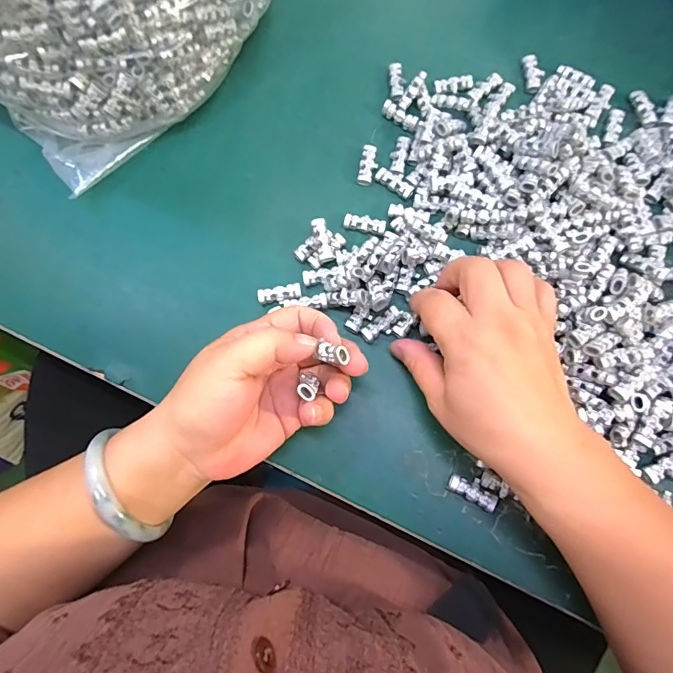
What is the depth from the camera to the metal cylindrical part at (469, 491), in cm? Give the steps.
Edges: (448, 479), (496, 507)
Physical span across the line of sight ≈ 3.5 cm
Span in the image = √((496 - 448)² + (507 - 479)²) = 56 px
Focal length ≈ 440 px
Depth = focal length × physical span / span in the image = 440 × 3.5 / 56 = 27.5 cm
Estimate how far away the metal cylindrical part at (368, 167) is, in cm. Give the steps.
Edges: (372, 145), (364, 185)
Physical span across the line of sight ≈ 3.1 cm
Span in the image = √((372 - 364)² + (185 - 145)²) = 41 px
Depth = focal length × physical span / span in the image = 440 × 3.1 / 41 = 33.3 cm
